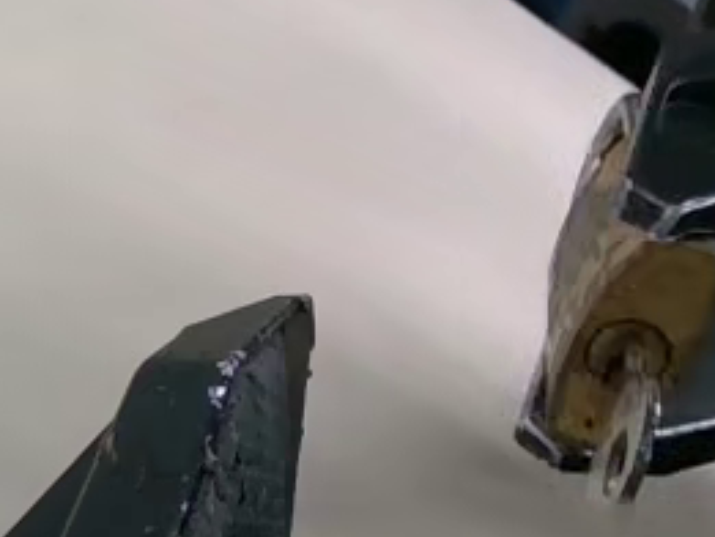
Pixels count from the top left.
From the lens, the point at <220, 423> is about 75 mm away.
The distance separating the point at <713, 527> and the point at <182, 461> is roughly 307 mm.
The distance between the lens and the point at <513, 532> is 283 mm.
In this photo, of the point at <289, 469> and the point at <72, 527>, the one closer to the camera is the point at <72, 527>.
From where the picture was taken, the point at <713, 527> is about 341 mm away.
The straight-line distance between the point at <212, 458> and the point at <513, 532> is 224 mm.
The z-distance from the camera to the point at <212, 458> is 72 mm.
As the crow flies, the point at <220, 423> to the point at <289, 469> is 26 mm.
